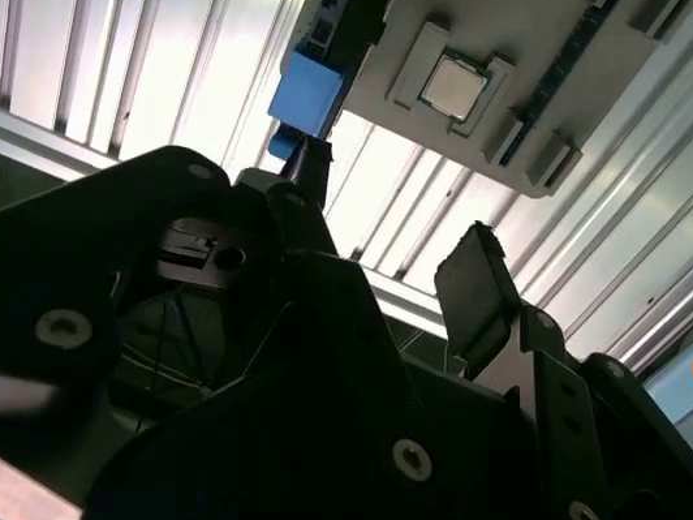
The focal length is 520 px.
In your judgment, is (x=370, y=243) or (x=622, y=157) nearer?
(x=622, y=157)

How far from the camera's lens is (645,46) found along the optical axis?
30.9 cm

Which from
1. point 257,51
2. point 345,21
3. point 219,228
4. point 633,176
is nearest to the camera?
point 219,228

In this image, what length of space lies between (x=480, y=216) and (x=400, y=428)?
344mm

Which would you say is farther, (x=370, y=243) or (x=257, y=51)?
(x=370, y=243)

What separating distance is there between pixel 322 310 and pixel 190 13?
313 mm

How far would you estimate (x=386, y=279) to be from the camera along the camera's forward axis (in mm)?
432

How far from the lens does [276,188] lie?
0.114 m

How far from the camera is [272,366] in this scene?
0.261ft

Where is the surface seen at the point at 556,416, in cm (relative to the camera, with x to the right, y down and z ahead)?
(3.4, 2.6, 8.4)

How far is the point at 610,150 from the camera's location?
35.6 centimetres

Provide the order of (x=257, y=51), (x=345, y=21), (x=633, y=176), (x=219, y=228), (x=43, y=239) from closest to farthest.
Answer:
(x=43, y=239) → (x=219, y=228) → (x=345, y=21) → (x=257, y=51) → (x=633, y=176)

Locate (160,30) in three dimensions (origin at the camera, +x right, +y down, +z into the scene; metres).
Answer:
(-0.122, -0.151, 0.335)

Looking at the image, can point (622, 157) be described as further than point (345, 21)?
Yes

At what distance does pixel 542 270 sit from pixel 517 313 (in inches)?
12.63

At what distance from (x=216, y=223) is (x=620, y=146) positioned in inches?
13.56

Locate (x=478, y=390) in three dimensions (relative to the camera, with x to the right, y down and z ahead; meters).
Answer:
(0.024, 0.024, 0.094)

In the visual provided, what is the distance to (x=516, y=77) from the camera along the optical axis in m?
0.325

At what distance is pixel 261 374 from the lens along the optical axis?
77mm

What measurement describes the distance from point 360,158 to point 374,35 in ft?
0.638

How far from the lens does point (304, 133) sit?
7.89 inches

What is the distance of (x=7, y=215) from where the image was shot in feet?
0.244
